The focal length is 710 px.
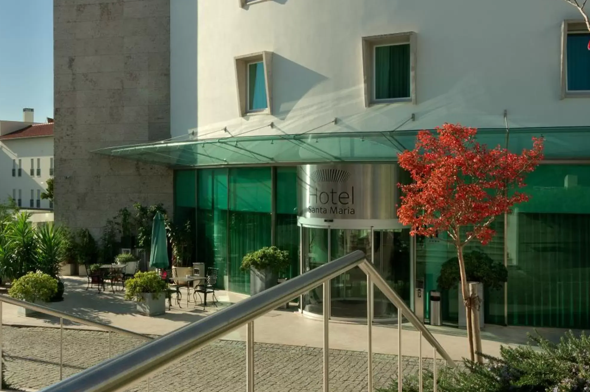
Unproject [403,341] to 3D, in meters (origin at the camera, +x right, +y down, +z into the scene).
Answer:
(2.26, 3.05, 15.19)

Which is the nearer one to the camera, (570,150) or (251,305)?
(251,305)

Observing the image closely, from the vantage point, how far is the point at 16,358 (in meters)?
13.1

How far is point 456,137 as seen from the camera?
43.0 ft

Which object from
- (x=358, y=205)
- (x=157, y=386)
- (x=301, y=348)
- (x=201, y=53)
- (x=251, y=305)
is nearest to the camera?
(x=251, y=305)

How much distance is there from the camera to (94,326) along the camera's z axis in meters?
9.68

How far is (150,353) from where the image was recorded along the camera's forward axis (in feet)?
5.79

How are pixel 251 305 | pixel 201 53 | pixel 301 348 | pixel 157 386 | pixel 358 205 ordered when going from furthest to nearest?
pixel 201 53 > pixel 358 205 > pixel 301 348 > pixel 157 386 > pixel 251 305

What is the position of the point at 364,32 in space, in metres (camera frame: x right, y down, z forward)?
(1.79, -4.23, 18.37)

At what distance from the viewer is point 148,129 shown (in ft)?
82.2

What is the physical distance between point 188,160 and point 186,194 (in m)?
1.89

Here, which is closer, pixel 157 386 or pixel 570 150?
pixel 157 386

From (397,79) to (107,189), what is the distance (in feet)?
41.1

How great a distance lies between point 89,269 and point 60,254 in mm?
1211

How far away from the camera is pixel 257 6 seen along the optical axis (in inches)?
807

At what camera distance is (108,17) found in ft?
83.9

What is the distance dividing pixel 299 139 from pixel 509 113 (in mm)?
4970

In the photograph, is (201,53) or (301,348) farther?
(201,53)

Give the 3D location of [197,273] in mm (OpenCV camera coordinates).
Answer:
(-2993, 2393, 21775)

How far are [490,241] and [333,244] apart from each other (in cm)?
382

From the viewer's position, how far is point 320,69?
19.1 m

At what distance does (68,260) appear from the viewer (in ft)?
85.5

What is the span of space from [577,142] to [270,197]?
27.6ft
